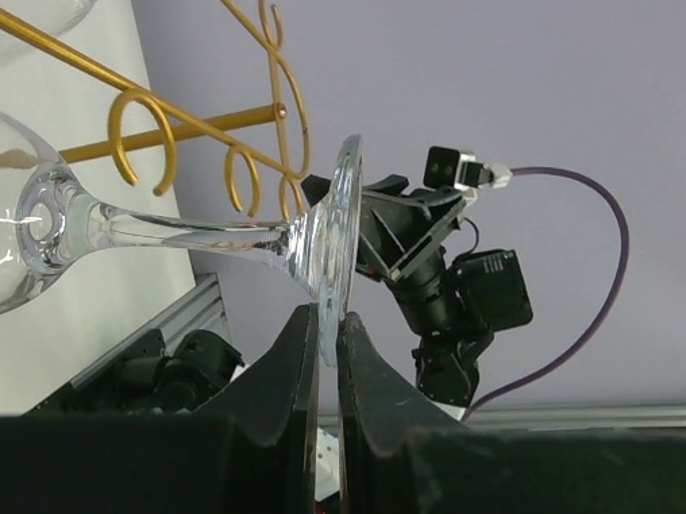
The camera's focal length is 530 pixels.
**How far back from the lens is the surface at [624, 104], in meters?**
Depth: 0.728 meters.

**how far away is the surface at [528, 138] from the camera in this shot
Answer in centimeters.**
Its depth is about 76.4 centimeters.

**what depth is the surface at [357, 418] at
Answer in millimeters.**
Roughly 75 millimeters.

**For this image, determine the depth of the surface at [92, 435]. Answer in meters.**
About 0.033 meters from the camera.

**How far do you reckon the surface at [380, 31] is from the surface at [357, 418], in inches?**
Estimated: 30.3 inches.

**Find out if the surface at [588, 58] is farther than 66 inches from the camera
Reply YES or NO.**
NO

